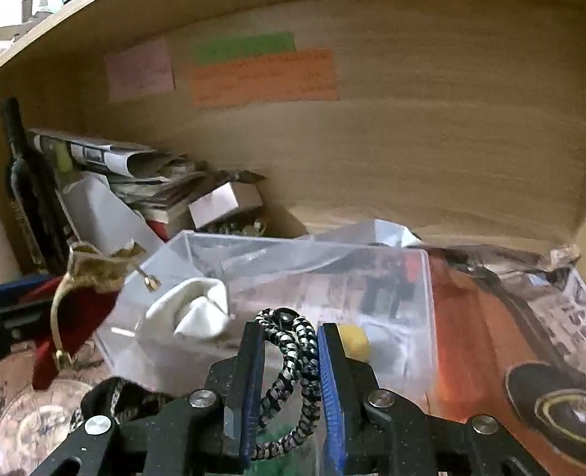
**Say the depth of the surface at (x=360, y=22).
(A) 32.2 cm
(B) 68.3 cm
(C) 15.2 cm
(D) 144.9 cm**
(A)

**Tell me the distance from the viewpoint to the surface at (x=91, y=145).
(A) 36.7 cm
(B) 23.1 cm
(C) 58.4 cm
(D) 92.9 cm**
(A)

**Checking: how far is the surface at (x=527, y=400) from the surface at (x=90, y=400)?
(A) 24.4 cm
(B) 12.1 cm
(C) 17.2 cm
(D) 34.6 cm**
(D)

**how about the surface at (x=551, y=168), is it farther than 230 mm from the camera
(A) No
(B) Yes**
(B)

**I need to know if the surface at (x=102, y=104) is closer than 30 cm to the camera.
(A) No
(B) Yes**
(A)

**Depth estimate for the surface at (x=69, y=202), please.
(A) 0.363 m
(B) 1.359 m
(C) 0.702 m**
(A)

